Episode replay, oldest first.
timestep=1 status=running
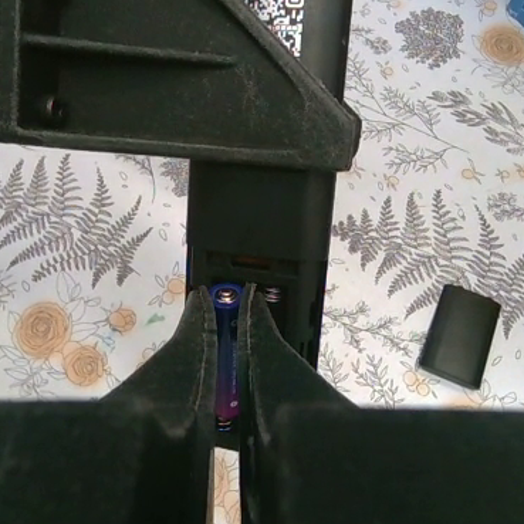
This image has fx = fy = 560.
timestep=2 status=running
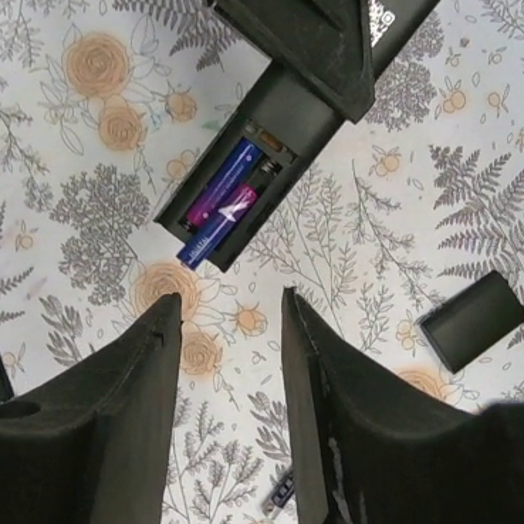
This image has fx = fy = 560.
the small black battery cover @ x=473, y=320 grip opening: 3.9 centimetres.
